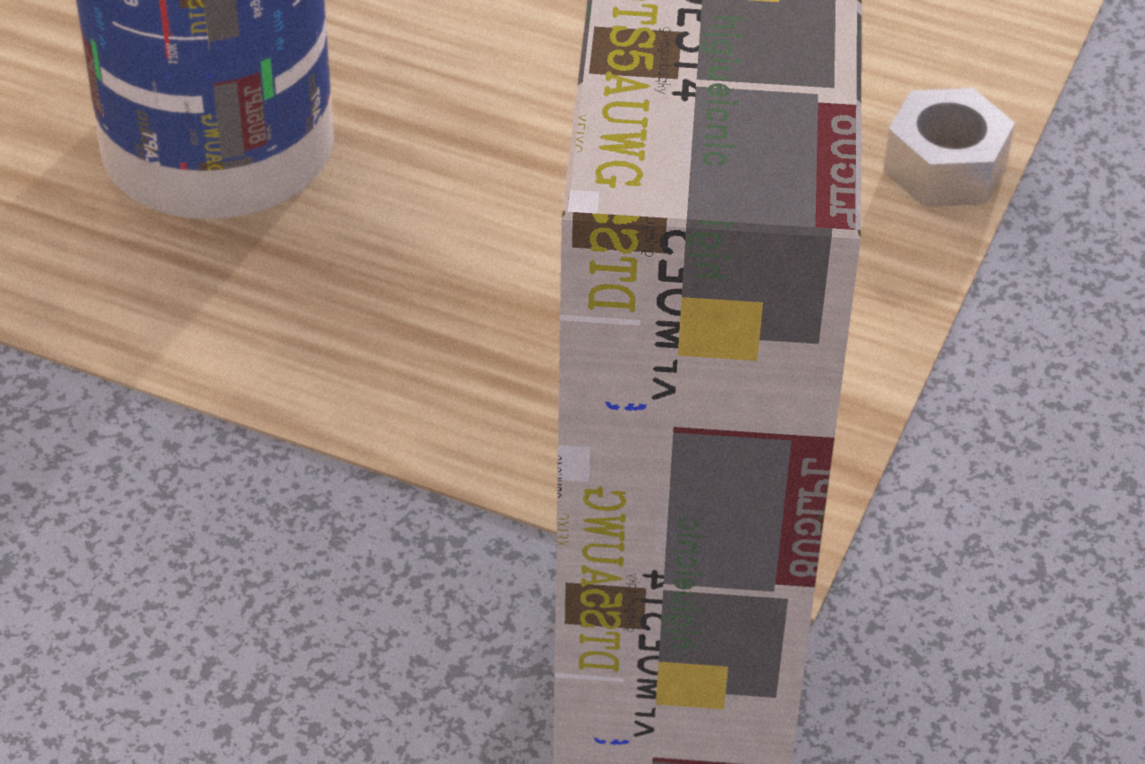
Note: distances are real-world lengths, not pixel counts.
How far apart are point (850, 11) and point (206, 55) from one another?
222 mm

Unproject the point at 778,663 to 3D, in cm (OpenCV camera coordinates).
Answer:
(3.3, 4.5, 41.5)

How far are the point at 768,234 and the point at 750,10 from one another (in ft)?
0.15

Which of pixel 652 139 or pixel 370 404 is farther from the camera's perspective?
pixel 370 404

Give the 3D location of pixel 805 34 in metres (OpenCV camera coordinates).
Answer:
(0.033, -0.050, 0.373)

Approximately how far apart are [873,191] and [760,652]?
21.8 centimetres

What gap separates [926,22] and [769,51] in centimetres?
29.0

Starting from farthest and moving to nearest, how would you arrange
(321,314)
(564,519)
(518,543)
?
(321,314) → (518,543) → (564,519)

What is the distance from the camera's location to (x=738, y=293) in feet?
1.17

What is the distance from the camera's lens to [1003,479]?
0.55m

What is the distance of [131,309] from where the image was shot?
57.9cm

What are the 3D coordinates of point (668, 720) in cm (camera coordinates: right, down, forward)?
(1.6, 5.6, 42.8)

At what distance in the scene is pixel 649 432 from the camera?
1.238 feet

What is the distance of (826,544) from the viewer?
53.6cm

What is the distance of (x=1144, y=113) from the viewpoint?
63.0cm

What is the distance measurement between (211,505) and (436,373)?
5.9 centimetres

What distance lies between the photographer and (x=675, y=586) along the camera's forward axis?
0.40 meters

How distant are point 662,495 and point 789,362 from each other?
34mm

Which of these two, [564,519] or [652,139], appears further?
[564,519]

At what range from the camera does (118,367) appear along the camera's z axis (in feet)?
1.86

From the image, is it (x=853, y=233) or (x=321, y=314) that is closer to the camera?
(x=853, y=233)

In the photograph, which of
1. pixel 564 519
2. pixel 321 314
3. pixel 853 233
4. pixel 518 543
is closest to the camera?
pixel 853 233

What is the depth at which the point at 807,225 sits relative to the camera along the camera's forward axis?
0.35m
